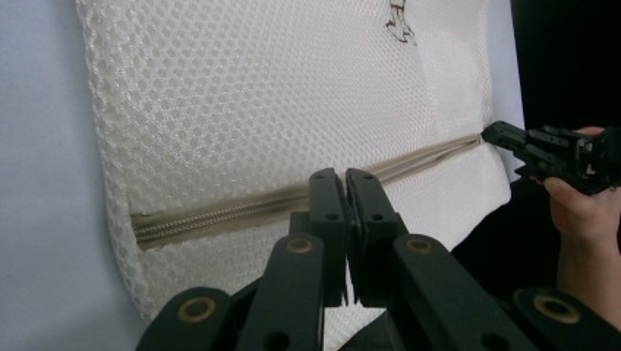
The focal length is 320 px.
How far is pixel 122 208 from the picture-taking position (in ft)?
0.305

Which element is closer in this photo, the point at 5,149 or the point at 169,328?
the point at 169,328

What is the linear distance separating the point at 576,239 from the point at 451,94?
0.819 feet

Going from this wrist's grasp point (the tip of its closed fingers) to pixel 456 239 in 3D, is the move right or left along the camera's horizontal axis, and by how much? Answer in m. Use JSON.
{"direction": "right", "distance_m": 0.116}

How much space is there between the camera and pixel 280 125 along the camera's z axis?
149 mm

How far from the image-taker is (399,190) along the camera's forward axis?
0.726 feet

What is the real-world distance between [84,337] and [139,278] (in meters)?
0.033

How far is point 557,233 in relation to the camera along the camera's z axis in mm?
434

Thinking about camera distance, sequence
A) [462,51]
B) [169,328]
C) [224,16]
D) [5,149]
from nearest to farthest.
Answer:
[169,328]
[5,149]
[224,16]
[462,51]

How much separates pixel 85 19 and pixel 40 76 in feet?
0.073

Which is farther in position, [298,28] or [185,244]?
[298,28]

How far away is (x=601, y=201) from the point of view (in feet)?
1.096

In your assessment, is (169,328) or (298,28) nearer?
(169,328)

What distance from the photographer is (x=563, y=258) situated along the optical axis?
1.354 feet

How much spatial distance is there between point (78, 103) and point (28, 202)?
0.033m

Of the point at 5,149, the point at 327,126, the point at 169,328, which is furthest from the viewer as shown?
the point at 327,126

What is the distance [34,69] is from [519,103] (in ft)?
1.959

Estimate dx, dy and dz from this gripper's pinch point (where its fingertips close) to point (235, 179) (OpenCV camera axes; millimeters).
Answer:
(-37, -6, 1)

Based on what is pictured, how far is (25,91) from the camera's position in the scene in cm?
9.1

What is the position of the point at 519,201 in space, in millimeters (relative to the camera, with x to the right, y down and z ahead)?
(293, 36, 444)

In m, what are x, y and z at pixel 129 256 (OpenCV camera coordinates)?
(-0.054, 0.024, 0.094)

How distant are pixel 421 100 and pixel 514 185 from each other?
0.823ft

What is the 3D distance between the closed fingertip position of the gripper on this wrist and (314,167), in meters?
0.052

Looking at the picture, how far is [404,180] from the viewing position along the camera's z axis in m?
0.228

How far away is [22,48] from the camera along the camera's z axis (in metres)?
0.091

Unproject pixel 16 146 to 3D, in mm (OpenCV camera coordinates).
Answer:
(-84, -8, 90)

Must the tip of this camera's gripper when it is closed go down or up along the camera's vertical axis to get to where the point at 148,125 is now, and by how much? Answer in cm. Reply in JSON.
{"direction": "up", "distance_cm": 2.2}
